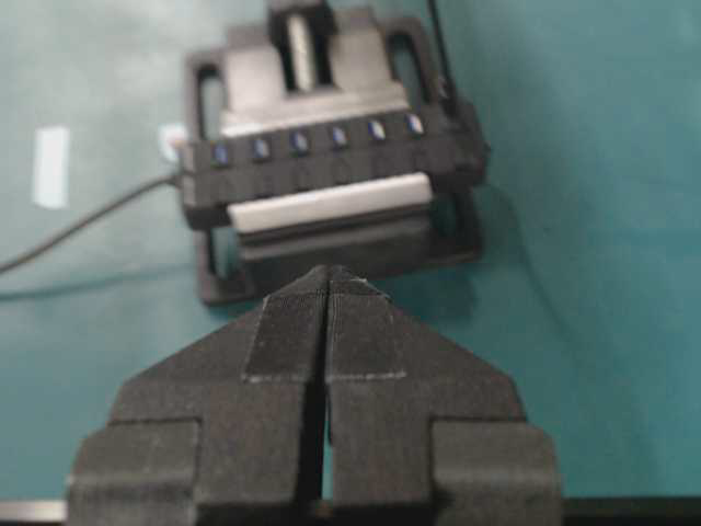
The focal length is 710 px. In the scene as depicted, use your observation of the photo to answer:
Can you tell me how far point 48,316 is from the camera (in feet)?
1.287

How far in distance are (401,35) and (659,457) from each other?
0.301 m

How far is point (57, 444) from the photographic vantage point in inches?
14.20

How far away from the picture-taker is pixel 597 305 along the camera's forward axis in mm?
379

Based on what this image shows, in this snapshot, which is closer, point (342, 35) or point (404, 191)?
point (404, 191)

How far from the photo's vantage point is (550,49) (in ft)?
1.508

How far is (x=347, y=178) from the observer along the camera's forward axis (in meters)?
0.357

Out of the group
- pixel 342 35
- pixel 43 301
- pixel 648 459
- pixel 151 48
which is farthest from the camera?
pixel 151 48

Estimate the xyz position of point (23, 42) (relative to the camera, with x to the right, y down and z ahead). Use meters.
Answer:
(-0.222, -0.157, 0.488)

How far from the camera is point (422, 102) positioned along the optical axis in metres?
0.450

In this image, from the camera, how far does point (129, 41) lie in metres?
0.483

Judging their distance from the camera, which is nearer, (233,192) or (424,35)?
(233,192)

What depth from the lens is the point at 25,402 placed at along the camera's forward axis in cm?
37.1

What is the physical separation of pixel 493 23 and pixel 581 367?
0.791 ft

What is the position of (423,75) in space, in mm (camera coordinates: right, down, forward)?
(49, -125, 453)

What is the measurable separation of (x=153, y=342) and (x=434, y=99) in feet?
0.729

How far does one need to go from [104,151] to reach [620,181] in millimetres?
310

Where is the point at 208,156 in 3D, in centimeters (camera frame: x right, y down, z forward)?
(-7.1, -5.9, 36.7)

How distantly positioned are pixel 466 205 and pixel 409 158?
5.7cm

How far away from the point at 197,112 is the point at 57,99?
98mm

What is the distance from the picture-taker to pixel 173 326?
38.5 centimetres

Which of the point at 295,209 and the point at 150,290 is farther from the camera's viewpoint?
the point at 150,290

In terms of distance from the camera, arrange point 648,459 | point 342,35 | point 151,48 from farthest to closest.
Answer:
point 151,48
point 342,35
point 648,459
